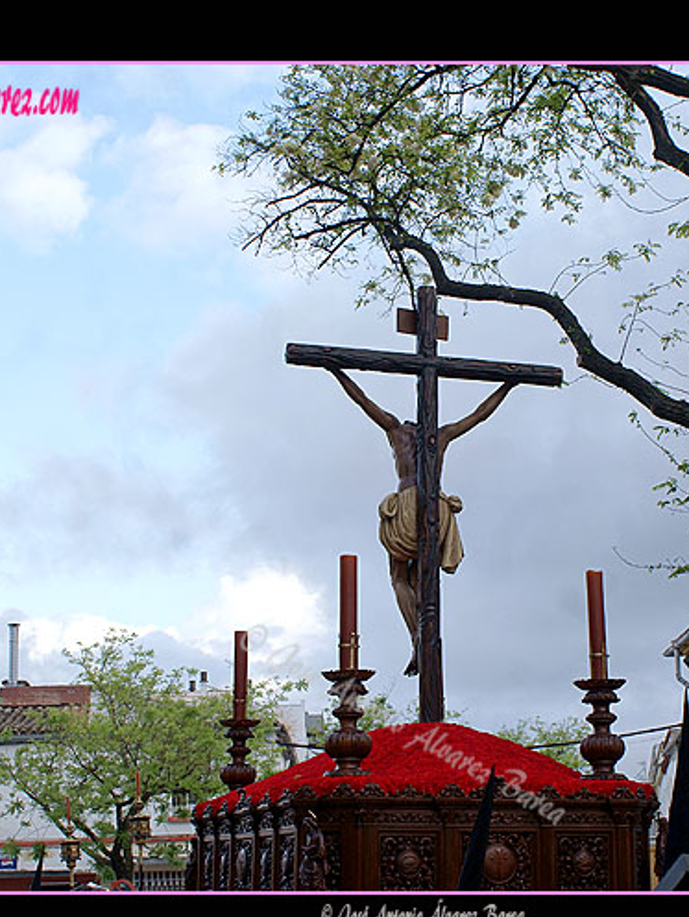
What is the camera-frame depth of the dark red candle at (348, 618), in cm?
449.6
